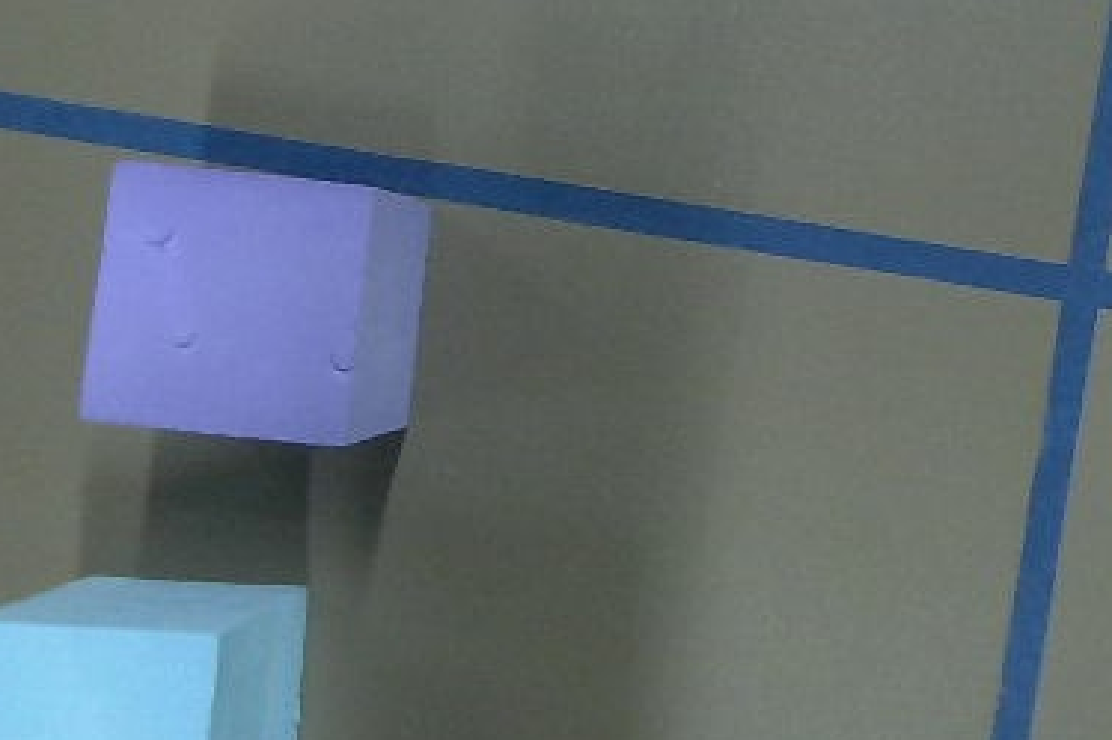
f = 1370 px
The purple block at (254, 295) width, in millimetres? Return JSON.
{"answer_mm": 78}
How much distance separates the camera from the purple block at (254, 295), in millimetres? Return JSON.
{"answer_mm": 315}
